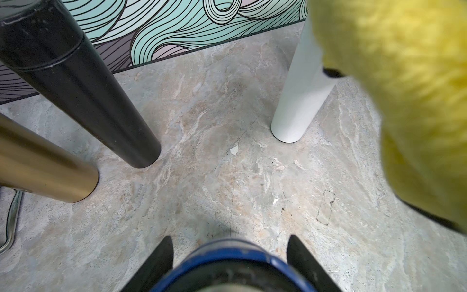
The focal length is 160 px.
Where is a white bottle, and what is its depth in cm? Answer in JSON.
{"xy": [300, 101], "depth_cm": 23.8}
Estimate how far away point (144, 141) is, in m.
0.26
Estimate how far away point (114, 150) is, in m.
0.25
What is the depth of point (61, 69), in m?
0.14
